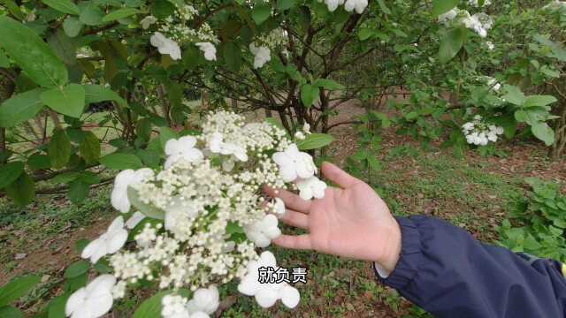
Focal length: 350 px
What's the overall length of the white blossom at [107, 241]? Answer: Approximately 5.3 cm.
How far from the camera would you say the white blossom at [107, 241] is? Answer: Approximately 37.9 cm.
